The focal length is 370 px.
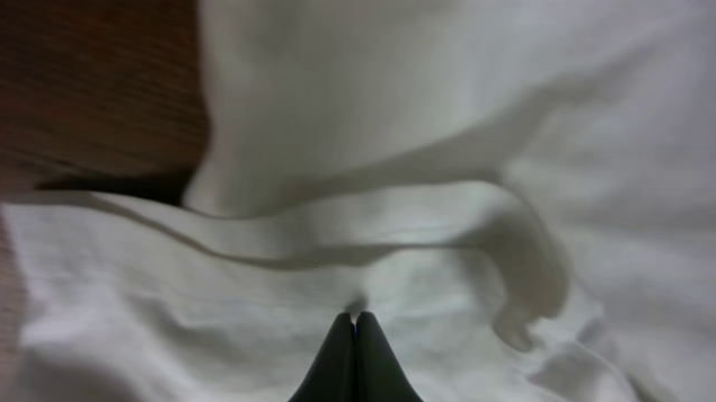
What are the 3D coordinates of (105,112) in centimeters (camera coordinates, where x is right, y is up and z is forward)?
(-6.8, 2.4, 9.8)

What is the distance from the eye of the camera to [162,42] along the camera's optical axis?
0.312 feet

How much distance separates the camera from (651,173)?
0.101 metres

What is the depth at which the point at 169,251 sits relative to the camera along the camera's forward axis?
103 millimetres

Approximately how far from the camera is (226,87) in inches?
3.80

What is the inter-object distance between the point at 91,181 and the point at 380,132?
81 millimetres

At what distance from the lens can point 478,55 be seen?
95 millimetres

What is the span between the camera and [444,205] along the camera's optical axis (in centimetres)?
10.1

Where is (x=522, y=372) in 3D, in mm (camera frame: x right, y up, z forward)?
(49, -51, 108)

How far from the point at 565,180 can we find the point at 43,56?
144mm

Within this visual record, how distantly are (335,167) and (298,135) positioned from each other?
13 millimetres

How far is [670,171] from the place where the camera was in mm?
101

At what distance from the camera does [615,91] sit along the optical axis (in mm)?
98

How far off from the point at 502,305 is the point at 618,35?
79 millimetres

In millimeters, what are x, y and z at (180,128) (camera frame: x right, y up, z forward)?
(-48, 20, 99)

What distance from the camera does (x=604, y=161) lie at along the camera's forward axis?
0.331 ft

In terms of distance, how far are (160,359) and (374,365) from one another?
7.9 centimetres

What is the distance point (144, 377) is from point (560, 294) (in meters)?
0.126
